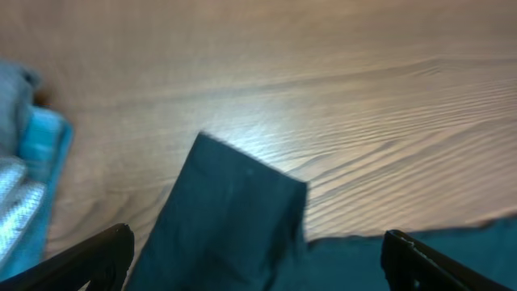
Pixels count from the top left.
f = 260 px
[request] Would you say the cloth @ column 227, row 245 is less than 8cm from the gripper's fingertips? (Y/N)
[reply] N.
